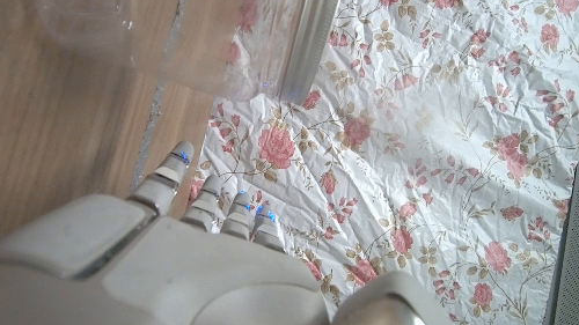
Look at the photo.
Input: Can you tell how far the surface at x=19, y=61 is from the camera? In cm, please. Digits only.
Output: 10.4
Input: What's the distance between the surface at x=204, y=172 and the surface at x=19, y=61? In cm, please. Digits only.
Output: 43.7
Input: Distance from the surface at x=489, y=156 to the surface at x=111, y=274? In cm, please. Digits only.
Output: 74.7
Input: Let me know whether the surface at x=327, y=116 is farther from the camera than 30 cm. (Y/N)
Output: Y.
Input: Determine whether the surface at x=489, y=156 or the surface at x=204, y=172 is closer to the camera.
Output: surface at x=204, y=172
Input: Would the surface at x=111, y=274 be farther from the viewpoint than the surface at x=160, y=213? (Y/N)
Output: N.
